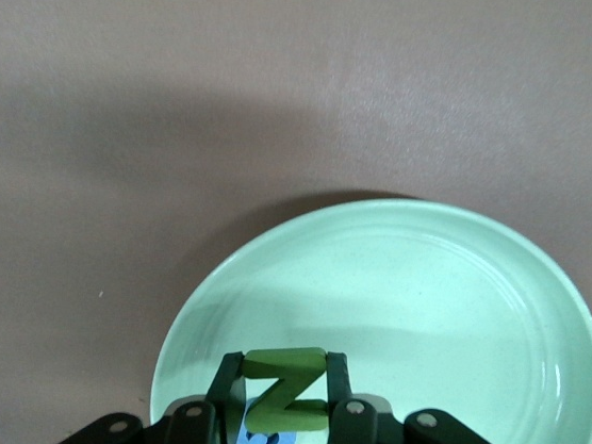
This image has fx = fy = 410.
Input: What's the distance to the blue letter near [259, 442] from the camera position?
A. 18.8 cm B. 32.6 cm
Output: A
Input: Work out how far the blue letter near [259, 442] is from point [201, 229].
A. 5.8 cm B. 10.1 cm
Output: B
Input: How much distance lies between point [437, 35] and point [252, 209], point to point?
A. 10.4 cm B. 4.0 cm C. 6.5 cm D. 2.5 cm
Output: A
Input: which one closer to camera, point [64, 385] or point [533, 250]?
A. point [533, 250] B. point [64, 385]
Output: A
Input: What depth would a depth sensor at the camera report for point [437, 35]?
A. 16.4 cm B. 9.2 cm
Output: A
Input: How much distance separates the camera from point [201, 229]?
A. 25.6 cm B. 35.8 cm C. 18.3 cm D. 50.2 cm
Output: C
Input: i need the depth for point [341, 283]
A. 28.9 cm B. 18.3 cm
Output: B
